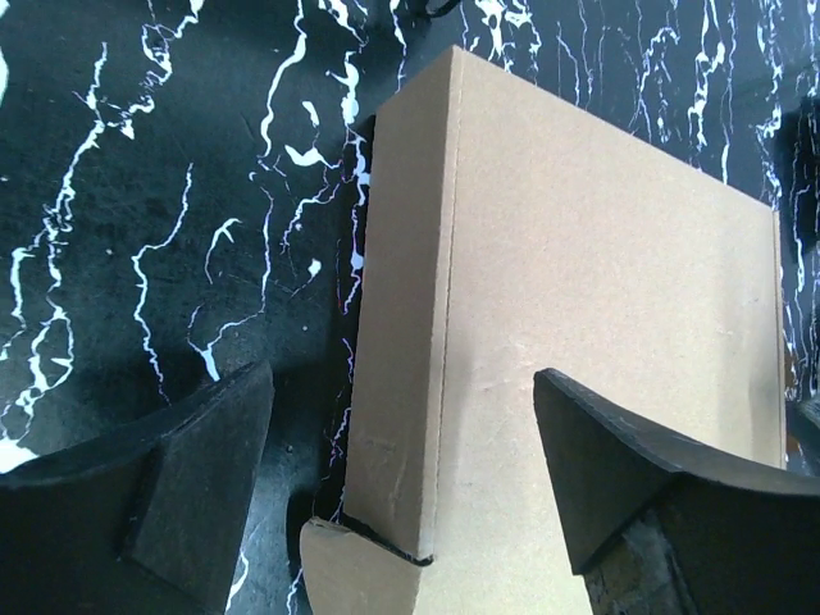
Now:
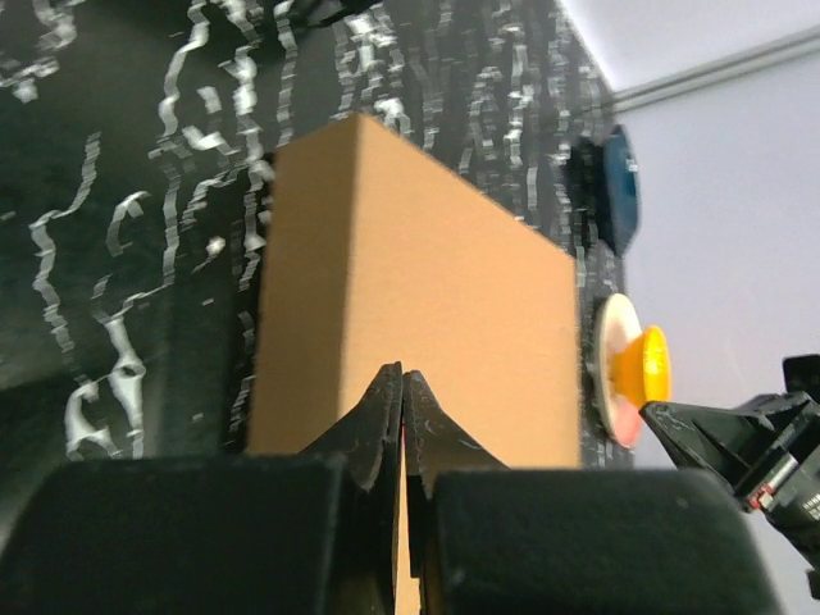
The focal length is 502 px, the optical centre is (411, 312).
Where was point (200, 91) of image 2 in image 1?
[304, 104]
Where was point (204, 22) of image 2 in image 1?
[304, 34]
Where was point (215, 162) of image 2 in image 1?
[320, 176]
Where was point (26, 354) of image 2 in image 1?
[123, 384]
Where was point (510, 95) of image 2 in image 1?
[698, 58]
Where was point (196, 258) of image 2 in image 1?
[295, 281]
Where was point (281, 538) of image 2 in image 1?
on the gripper
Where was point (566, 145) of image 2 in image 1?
[779, 111]
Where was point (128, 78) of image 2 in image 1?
[228, 102]
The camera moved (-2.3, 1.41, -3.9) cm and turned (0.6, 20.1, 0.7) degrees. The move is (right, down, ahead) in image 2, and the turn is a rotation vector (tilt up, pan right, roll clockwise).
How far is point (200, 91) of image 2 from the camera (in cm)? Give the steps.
In image 1: (304, 104)
Lens distortion: small
Without the rotation = (304, 104) rotated by (-0.6, -20.1, -0.7) degrees = (94, 81)
Disparity in x = 94 − 200 = -106 px
Pixels from centre = 94 − 411 = -317 px
Depth = (focal length × move right − pixels from centre × move ahead) ÷ disparity = (502 × (-2.3) − (-317) × (-3.9)) ÷ (-106) = (-1154.6 − 1236.3) ÷ (-106) = -2390.9 ÷ (-106) = 22.6 cm
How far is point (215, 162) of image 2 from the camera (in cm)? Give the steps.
In image 1: (320, 176)
Lens distortion: small
Without the rotation = (320, 176) rotated by (-0.6, -20.1, -0.7) degrees = (115, 165)
Disparity in x = 115 − 215 = -100 px
Pixels from centre = 115 − 411 = -296 px
Depth = (focal length × move right − pixels from centre × move ahead) ÷ disparity = (502 × (-2.3) − (-296) × (-3.9)) ÷ (-100) = (-1154.6 − 1154.4) ÷ (-100) = -2309 ÷ (-100) = 23.1 cm
